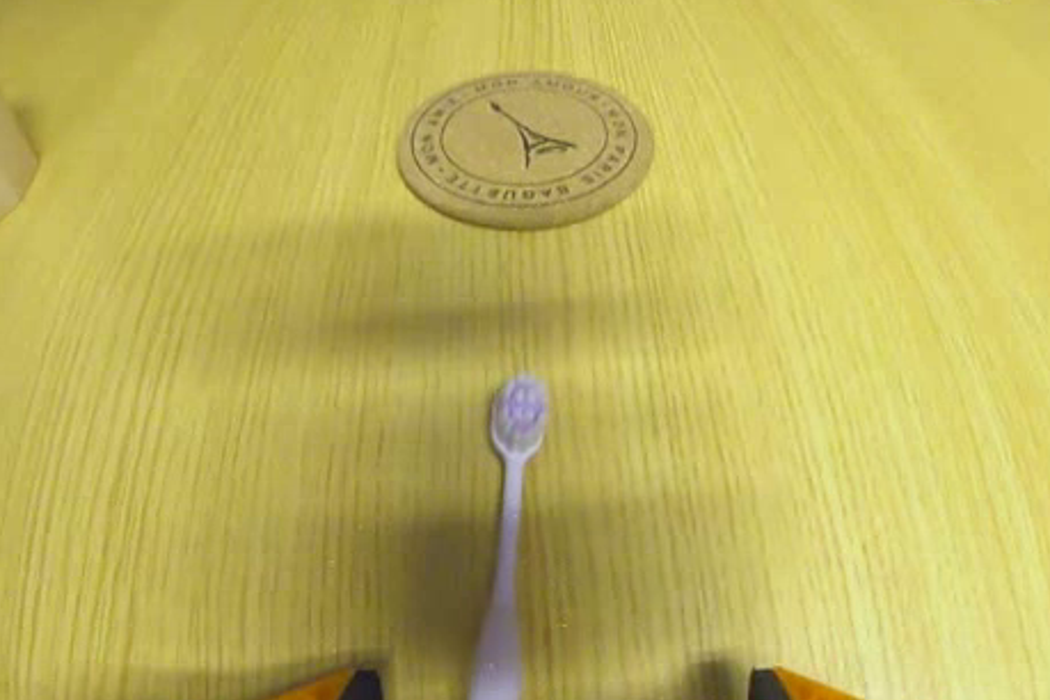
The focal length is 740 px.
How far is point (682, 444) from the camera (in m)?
0.182
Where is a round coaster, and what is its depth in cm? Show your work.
Location: (520, 154)
Opposite edges: (399, 149), (648, 149)
Apparent size = 648 − 399 = 249 px
True size ≈ 8.7 cm
Depth = focal length × true size ÷ apparent size = 740 × 8.7 ÷ 249 = 25.9 cm
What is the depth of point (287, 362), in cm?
19.6
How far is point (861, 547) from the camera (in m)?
0.166
